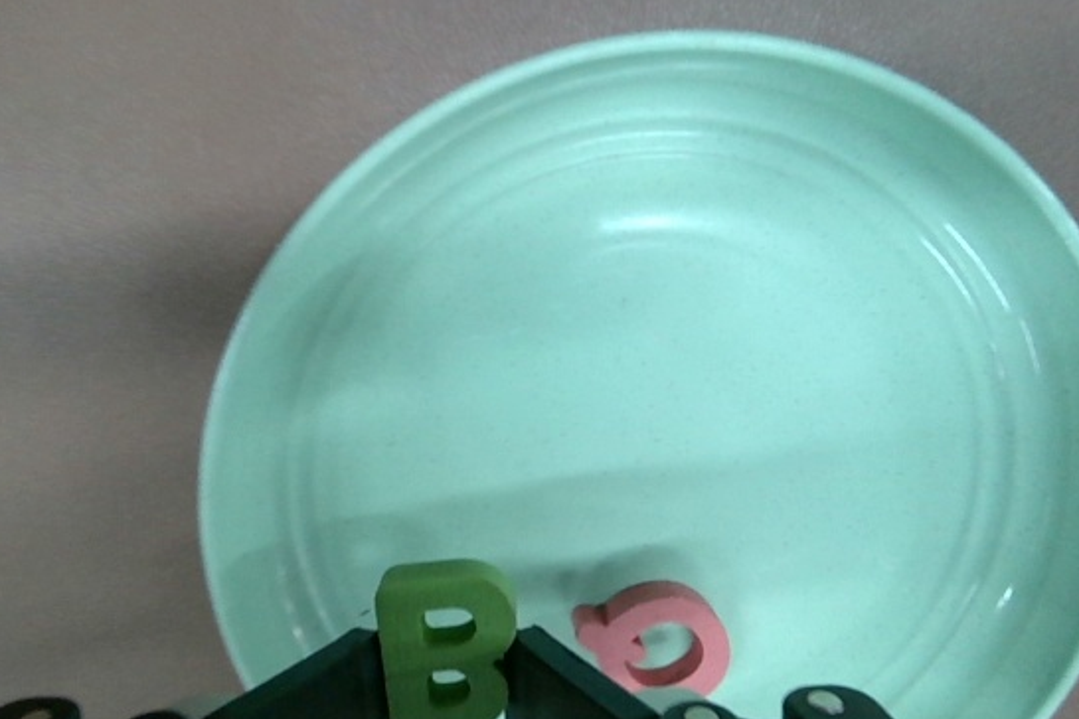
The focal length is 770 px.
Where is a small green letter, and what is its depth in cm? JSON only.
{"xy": [445, 700], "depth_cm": 13.8}
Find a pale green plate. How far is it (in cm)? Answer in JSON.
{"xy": [708, 311], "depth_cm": 17.3}
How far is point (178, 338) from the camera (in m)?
0.177
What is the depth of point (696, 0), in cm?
16.2
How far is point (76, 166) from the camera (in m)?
0.169
